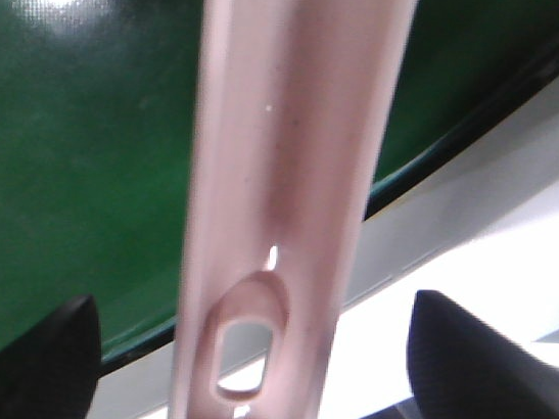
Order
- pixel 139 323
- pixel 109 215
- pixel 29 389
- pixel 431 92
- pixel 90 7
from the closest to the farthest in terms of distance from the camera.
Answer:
pixel 29 389, pixel 90 7, pixel 431 92, pixel 109 215, pixel 139 323

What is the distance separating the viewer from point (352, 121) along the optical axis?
101mm

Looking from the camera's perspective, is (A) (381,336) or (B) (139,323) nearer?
(A) (381,336)

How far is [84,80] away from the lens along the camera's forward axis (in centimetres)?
15.4

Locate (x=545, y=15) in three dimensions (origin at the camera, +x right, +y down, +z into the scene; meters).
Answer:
(0.075, -0.055, 0.146)

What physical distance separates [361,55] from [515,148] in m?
0.07

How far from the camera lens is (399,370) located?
185 millimetres

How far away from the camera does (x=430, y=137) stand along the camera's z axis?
0.564 feet

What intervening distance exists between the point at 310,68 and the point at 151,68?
69 mm

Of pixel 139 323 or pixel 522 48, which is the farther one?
pixel 139 323

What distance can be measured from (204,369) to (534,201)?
0.09 meters

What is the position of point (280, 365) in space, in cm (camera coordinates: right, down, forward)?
(0.0, 3.5, 11.5)

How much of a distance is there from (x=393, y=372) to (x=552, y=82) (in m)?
0.11

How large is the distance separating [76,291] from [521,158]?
179mm

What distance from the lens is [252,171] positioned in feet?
0.35

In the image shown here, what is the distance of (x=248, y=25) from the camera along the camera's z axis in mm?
100

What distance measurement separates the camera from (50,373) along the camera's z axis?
95mm

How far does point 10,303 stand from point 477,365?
0.20m

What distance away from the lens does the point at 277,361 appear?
11.5cm

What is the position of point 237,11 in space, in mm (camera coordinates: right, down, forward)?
(-8, -39, 99)

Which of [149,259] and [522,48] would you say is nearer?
[522,48]

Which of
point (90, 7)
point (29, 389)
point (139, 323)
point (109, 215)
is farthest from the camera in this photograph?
point (139, 323)

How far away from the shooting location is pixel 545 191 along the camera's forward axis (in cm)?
13.4
